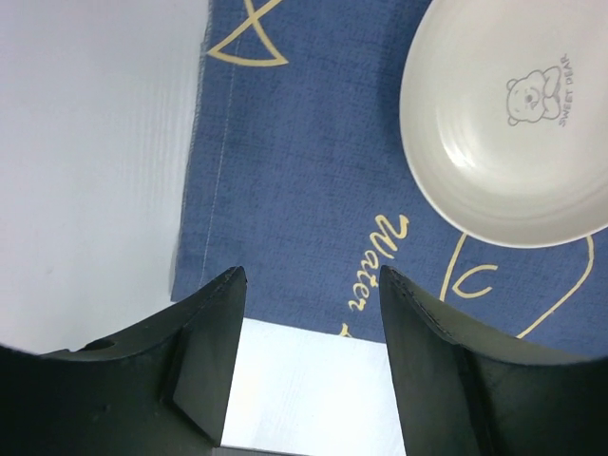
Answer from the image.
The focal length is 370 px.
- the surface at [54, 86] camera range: 9.2 inches.
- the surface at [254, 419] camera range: 13.5 inches.
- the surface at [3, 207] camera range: 10.3 inches.
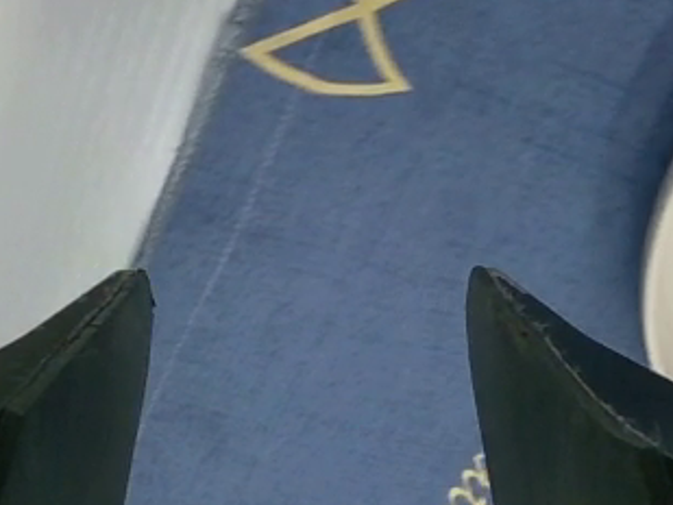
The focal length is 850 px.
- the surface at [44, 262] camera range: 10.0 inches.
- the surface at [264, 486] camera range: 12.1 inches.
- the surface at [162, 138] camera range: 9.4 inches.
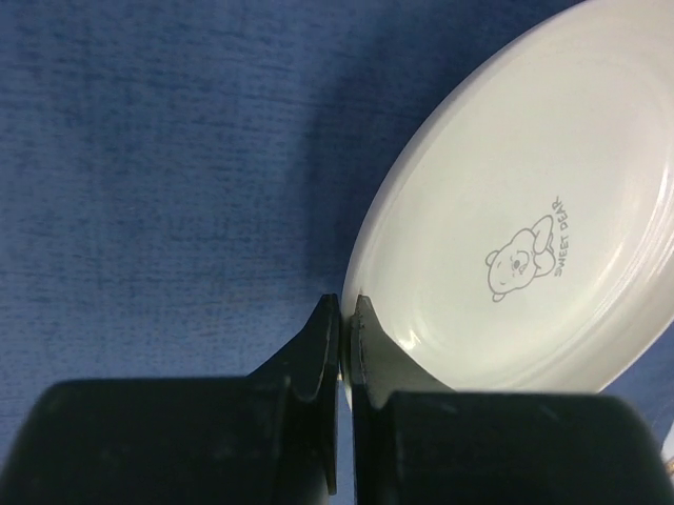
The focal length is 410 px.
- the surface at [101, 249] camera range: 5.1 inches.
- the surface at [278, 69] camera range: 4.6 inches.
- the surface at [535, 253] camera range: 6.9 inches.
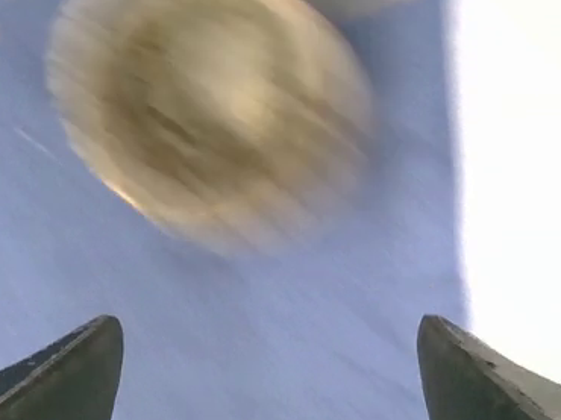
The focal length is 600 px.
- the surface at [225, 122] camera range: 7.2 inches.
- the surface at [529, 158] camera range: 7.7 inches.
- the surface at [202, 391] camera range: 9.9 inches.
